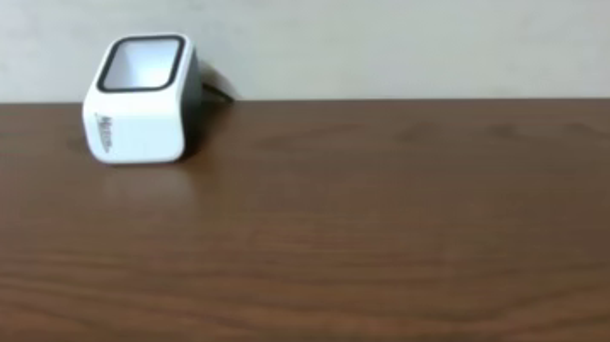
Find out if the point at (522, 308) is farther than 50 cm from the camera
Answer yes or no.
No

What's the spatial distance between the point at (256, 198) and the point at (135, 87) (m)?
0.159

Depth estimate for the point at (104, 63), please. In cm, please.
53.6

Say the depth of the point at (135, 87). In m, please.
0.516

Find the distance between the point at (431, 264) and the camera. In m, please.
0.365

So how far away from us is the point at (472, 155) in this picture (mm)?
492

